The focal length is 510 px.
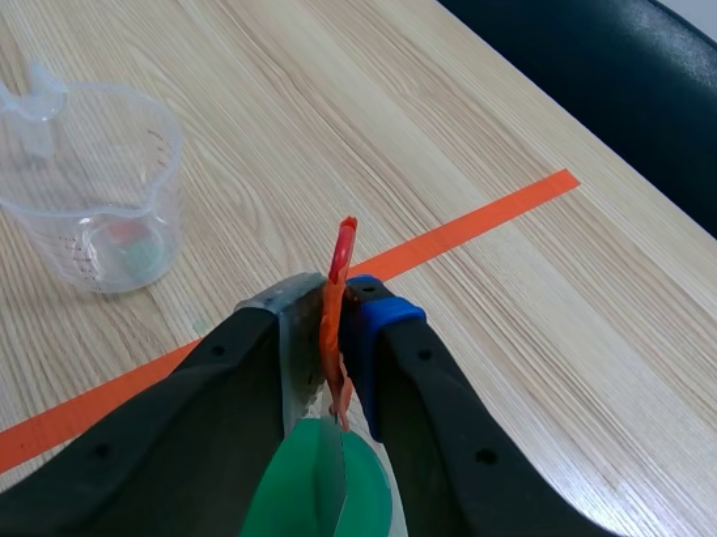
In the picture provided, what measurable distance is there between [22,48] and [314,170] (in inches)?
10.18

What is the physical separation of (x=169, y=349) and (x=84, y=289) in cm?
6.1

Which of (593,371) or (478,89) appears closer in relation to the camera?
(593,371)

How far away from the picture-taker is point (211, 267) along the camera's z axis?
1.085 ft

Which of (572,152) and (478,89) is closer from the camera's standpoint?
(572,152)

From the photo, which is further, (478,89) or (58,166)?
(478,89)

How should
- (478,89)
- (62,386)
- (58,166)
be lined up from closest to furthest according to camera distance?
(62,386)
(58,166)
(478,89)

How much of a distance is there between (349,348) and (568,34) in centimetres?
50.1

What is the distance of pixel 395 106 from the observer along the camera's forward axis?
447 mm

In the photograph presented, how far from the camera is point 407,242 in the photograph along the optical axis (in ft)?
1.190

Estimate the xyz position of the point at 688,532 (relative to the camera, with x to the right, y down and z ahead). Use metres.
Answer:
(0.185, 0.148, 0.271)

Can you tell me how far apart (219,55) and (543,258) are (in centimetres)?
32.3

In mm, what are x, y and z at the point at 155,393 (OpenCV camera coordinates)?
(-30, 18, 75)

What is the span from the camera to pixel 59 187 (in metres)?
0.322

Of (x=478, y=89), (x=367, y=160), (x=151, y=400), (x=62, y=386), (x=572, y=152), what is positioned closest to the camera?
(x=151, y=400)

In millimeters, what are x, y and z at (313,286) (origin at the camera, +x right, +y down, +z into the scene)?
(-10, 4, 119)

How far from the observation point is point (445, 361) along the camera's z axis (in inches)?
3.45

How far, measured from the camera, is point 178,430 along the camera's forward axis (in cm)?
7.0

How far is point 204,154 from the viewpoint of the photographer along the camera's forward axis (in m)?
0.386

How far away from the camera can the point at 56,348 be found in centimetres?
28.8

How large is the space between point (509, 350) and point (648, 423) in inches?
3.80

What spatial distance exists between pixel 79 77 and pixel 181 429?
0.430 m

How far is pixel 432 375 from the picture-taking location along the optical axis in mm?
81
